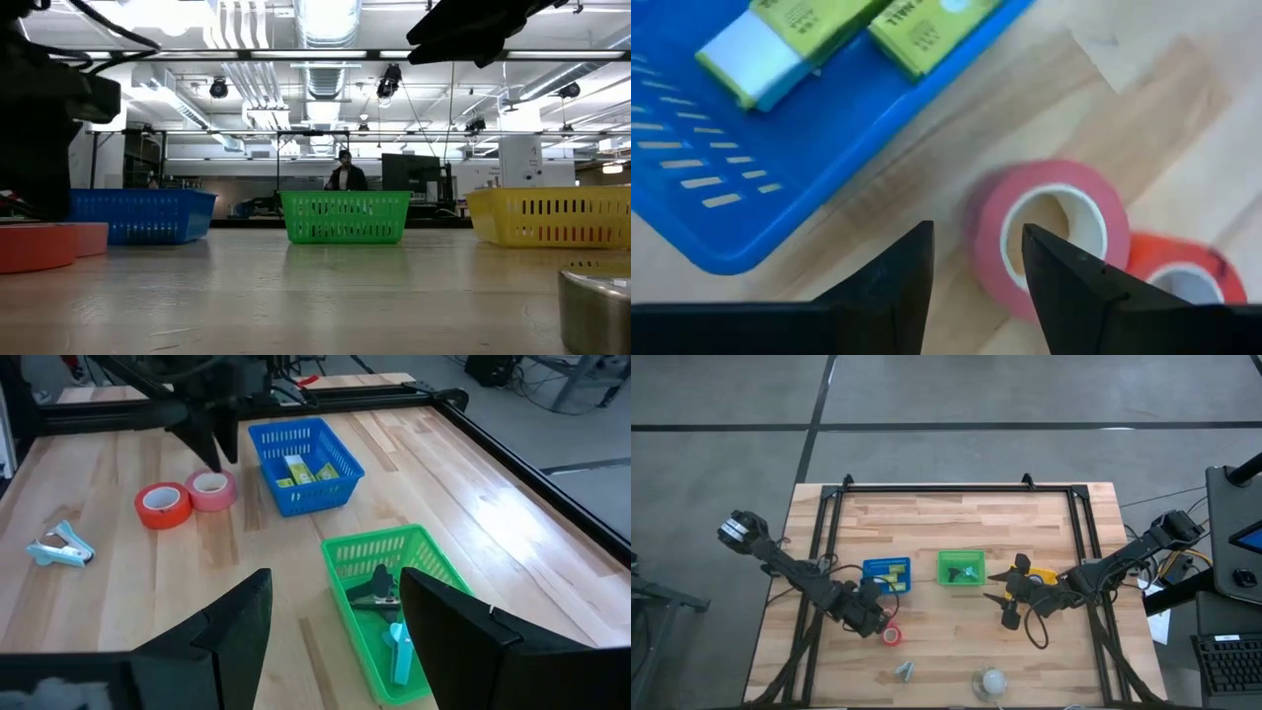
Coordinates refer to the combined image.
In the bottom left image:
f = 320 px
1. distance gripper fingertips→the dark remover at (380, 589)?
Around 19.6 centimetres, I'd say.
